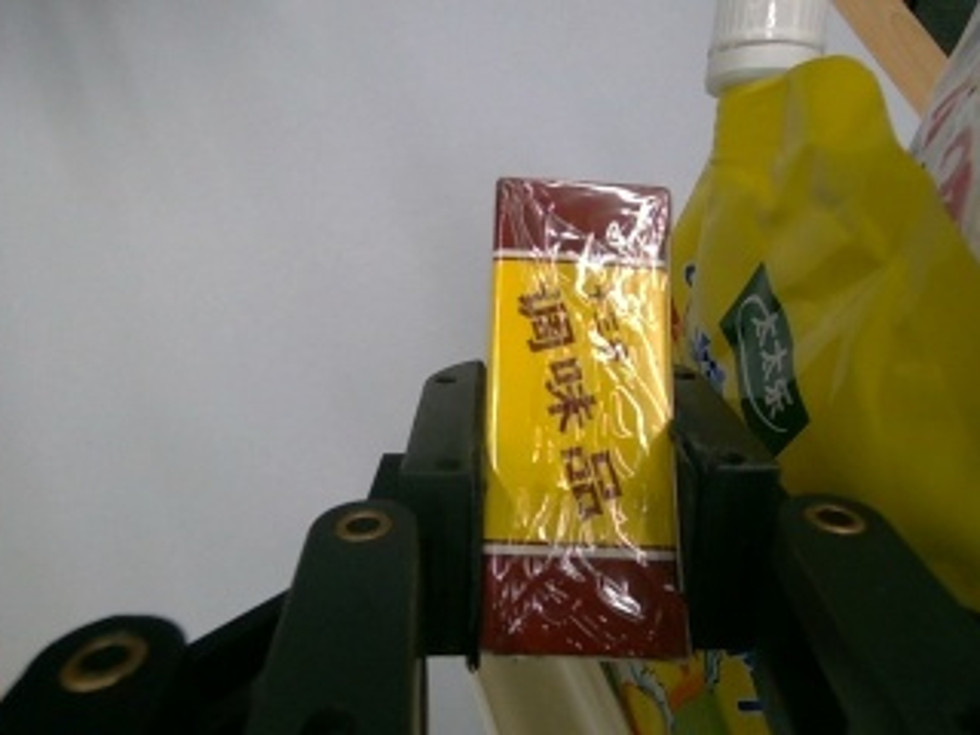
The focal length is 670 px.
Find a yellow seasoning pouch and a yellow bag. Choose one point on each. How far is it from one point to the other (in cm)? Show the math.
Yellow seasoning pouch: pixel (580, 519), depth ≈ 8.3 cm
Yellow bag: pixel (846, 329), depth ≈ 9.5 cm
Offset in the image plane ≈ 4.7 cm
Depth offset = 9.5 − 8.3 = 1.2 cm
Total distance = √(offset in the image plane² + depth offset²) = √(4.7² + 1.2²) = 4.9 cm
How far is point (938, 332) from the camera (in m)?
0.08
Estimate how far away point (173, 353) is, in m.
0.28
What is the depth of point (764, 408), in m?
0.11
